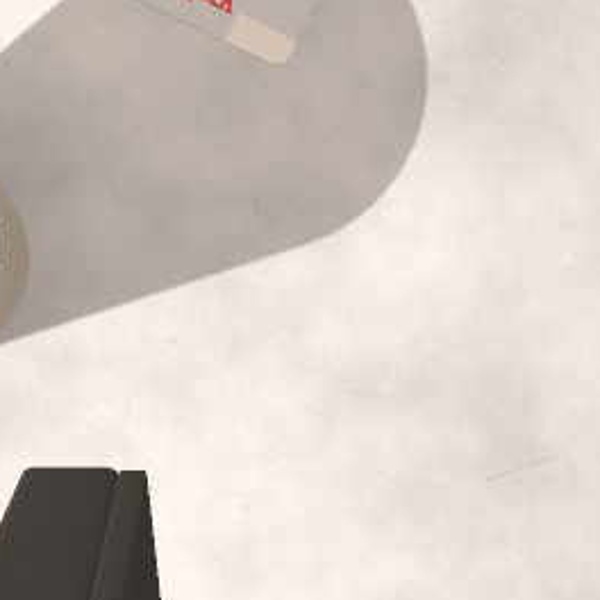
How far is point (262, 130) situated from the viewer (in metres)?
0.31

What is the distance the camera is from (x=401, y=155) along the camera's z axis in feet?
1.03

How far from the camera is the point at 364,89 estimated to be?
1.024ft

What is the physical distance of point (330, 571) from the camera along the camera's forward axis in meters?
0.31

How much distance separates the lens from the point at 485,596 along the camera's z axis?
31.5cm

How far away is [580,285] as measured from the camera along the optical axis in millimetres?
316

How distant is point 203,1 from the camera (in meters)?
0.31
